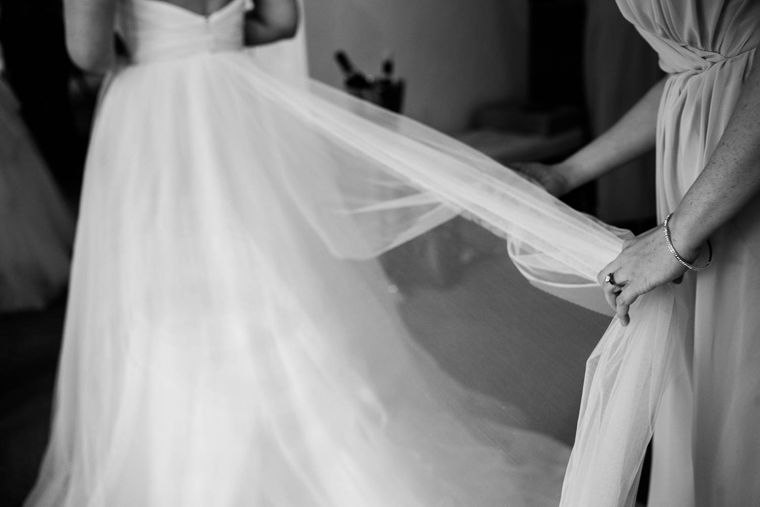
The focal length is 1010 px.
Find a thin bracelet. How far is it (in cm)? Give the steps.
Position in the image: (676, 253)
Endpoints: (662, 230), (707, 268)
Size in the image = sqrt((707 - 662)^2 + (268 - 230)^2) = 59 px
Real size: about 6.0 cm
Depth = focal length * real size / size in the image = 1010 * 6.0 / 59 = 102.7 cm
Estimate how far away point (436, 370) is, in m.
1.238
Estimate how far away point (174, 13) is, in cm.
147.7
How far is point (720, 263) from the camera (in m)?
1.128
